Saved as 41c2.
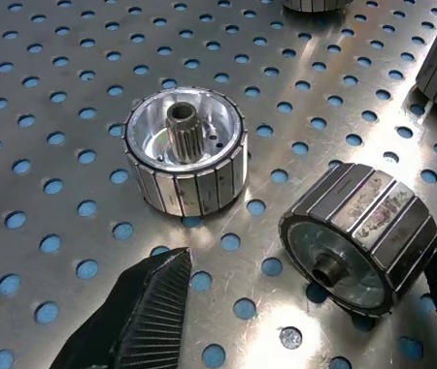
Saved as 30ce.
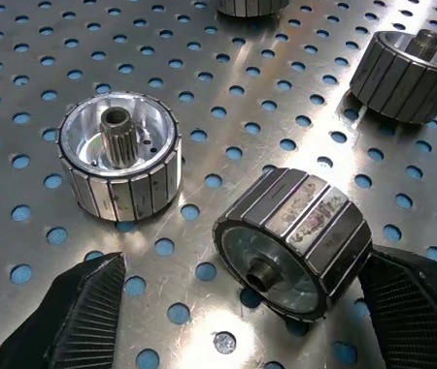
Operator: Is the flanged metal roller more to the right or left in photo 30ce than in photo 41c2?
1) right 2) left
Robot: 2
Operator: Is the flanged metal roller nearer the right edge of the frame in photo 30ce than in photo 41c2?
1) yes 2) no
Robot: 2
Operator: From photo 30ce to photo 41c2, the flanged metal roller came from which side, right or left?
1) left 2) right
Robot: 1
